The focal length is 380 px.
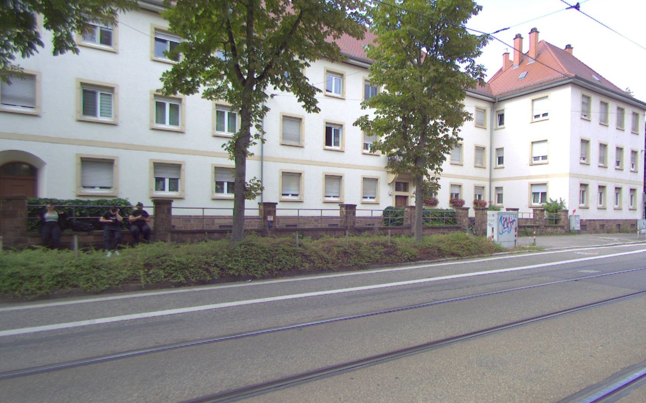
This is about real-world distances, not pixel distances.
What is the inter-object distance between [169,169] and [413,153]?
38.5 ft

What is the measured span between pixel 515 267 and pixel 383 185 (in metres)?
15.3

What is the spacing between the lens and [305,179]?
863 inches

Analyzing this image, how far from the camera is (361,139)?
78.5ft

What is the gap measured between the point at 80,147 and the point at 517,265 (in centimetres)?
1718

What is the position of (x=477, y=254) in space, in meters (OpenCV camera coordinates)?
(5.33, 1.76, 12.79)

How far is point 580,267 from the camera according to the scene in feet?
32.9

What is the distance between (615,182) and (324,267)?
3026 cm

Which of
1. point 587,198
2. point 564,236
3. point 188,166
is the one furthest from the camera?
point 587,198

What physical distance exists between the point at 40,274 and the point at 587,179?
103 ft

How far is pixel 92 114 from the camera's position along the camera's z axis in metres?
17.0

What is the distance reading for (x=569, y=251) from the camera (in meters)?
13.8

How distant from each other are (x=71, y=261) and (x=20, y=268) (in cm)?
74

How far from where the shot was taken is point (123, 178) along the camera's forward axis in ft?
57.2

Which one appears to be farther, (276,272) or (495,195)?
(495,195)

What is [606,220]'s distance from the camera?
28114 millimetres

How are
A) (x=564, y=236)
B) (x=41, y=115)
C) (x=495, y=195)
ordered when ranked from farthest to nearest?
(x=495, y=195), (x=564, y=236), (x=41, y=115)

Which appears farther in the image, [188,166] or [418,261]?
[188,166]

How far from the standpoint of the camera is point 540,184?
26.8 meters

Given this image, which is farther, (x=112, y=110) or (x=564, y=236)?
(x=564, y=236)

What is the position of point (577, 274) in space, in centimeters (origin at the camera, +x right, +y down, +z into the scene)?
(618, 169, 888)

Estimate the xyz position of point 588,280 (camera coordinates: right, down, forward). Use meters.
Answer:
(5.87, 1.67, 8.09)

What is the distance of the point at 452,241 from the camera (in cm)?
1304
